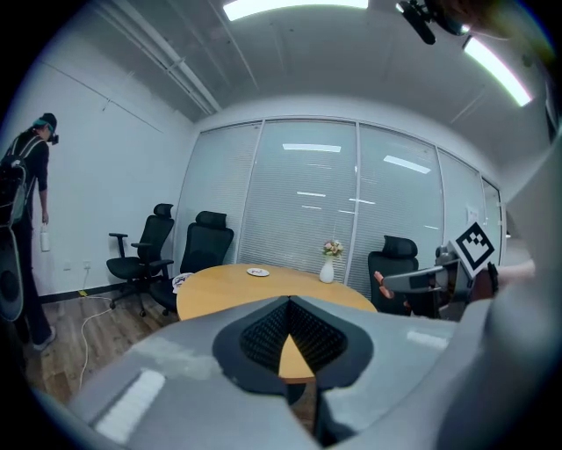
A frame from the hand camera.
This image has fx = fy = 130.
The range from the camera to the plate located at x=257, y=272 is 87.5 cm.
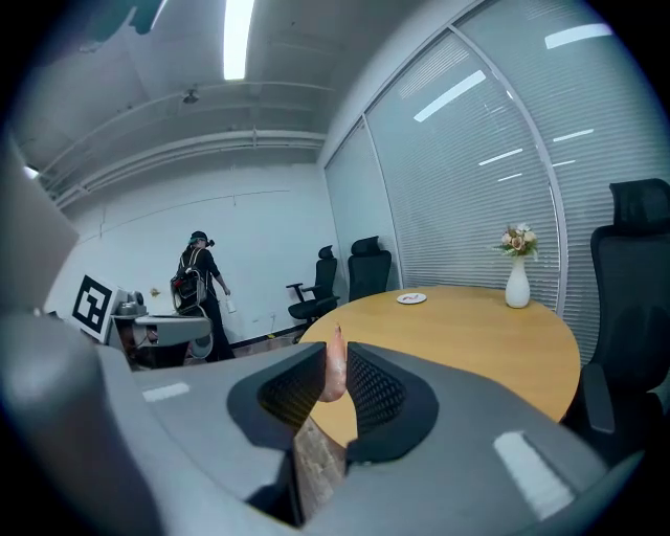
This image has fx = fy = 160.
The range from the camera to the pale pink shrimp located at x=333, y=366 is 10.2 cm.
